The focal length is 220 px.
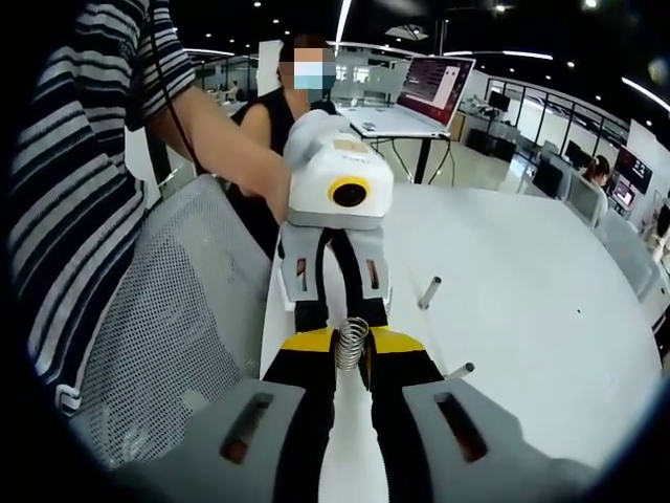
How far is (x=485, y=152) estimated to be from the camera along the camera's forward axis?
12.335 feet

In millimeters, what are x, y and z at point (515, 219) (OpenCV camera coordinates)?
(550, -69, 555)

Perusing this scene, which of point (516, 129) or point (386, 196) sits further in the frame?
point (516, 129)

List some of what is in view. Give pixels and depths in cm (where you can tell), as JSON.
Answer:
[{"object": "mesh chair", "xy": [179, 314]}, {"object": "spring", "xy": [354, 344], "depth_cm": 11.4}]

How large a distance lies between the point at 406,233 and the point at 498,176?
3.511m

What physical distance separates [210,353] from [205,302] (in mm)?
58

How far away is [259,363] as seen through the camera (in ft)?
0.805

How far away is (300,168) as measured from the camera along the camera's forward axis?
138 mm

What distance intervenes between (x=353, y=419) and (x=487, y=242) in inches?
18.16

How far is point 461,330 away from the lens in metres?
0.265

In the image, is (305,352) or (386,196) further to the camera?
(386,196)

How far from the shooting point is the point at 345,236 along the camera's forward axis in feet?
0.589

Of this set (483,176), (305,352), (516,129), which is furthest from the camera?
(516,129)

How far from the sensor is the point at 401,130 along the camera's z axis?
1.769ft

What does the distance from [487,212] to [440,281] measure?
446 millimetres

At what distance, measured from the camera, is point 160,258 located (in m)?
0.161

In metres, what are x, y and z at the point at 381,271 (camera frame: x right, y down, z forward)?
(0.030, 0.024, 0.173)

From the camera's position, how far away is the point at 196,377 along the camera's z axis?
15.2 cm
